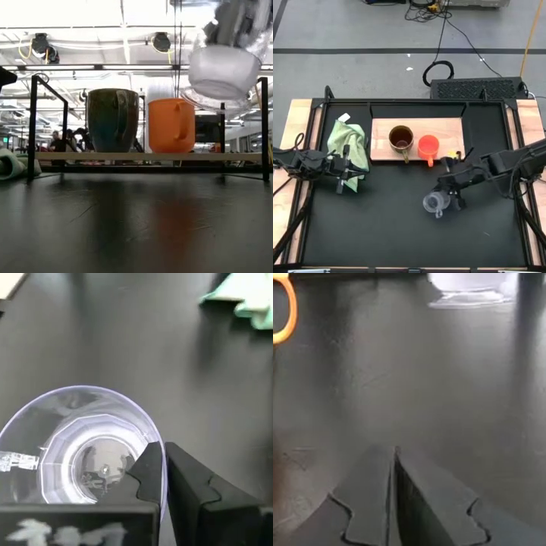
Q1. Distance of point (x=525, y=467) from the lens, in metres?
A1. 0.314

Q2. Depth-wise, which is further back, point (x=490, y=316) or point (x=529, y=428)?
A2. point (x=490, y=316)

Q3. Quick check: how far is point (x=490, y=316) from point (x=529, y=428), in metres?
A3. 0.215

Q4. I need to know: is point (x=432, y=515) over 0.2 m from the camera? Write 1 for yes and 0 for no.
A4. 0

